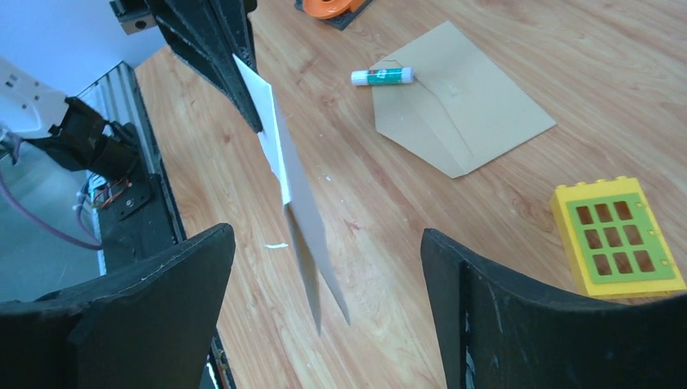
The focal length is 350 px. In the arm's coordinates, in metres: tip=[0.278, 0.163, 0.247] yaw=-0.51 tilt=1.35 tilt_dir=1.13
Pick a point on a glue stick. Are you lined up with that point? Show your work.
Glue stick: at (382, 76)
Where the gripper would land if lowered vertically: (406, 310)
Gap right in the image ≈ -0.002 m
Gap up in the image ≈ 0.294 m
Image right, in the arm's axes = (cos(yaw), sin(yaw)) = (cos(-0.51), sin(-0.51)) = (0.873, -0.488)
Image up, in the arm's axes = (-sin(yaw), cos(yaw)) = (0.488, 0.873)
Move = gap right × image right + gap up × image up = -0.002 × (0.873, -0.488) + 0.294 × (0.488, 0.873) = (0.142, 0.258) m
Target = tip + move = (0.278, 0.163) + (0.142, 0.258) = (0.420, 0.421) m
Distance to move = √(0.142² + 0.258²) = 0.294 m
Lined up (within 0.02 m)? 0.294 ≥ 0.02, so no
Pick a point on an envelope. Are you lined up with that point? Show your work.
Envelope: at (461, 115)
Where the gripper would land if lowered vertically: (406, 310)
Gap right in the image ≈ 0.087 m
Gap up in the image ≈ 0.218 m
Image right, in the arm's axes = (cos(yaw), sin(yaw)) = (cos(-0.51), sin(-0.51)) = (0.873, -0.488)
Image up, in the arm's axes = (-sin(yaw), cos(yaw)) = (0.488, 0.873)
Move = gap right × image right + gap up × image up = 0.087 × (0.873, -0.488) + 0.218 × (0.488, 0.873) = (0.182, 0.148) m
Target = tip + move = (0.278, 0.163) + (0.182, 0.148) = (0.460, 0.311) m
Distance to move = √(0.182² + 0.148²) = 0.235 m
Lined up (within 0.02 m)? 0.235 ≥ 0.02, so no
